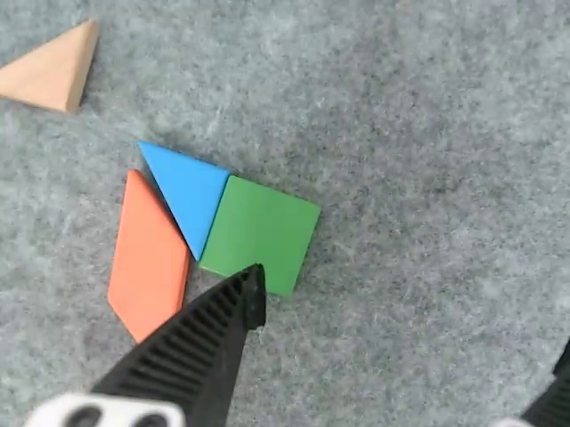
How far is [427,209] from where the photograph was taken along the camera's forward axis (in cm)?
15.9

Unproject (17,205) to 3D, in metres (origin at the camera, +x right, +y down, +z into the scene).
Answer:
(-0.103, -0.003, 0.150)

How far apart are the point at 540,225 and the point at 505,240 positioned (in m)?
0.015

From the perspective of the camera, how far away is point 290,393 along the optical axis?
0.515 ft

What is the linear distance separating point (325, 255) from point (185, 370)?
0.082 meters

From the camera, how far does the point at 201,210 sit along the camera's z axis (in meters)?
0.145

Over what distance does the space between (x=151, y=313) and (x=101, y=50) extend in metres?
0.100

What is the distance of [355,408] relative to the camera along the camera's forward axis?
15.8 cm

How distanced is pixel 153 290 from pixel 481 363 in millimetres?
130

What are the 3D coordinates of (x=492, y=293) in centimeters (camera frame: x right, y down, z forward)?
(7.9, 3.2, 16.1)

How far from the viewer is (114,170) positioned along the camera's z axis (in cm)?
15.2

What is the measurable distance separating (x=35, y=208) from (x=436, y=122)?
6.18 inches

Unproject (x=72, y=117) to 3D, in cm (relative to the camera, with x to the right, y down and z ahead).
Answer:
(-8.3, -3.6, 15.1)

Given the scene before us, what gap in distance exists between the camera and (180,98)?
0.501 feet

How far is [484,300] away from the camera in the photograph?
16.0 centimetres

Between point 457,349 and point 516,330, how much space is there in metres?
0.025

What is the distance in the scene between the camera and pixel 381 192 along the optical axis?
15.8 centimetres

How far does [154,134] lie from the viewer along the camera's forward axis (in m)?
0.153
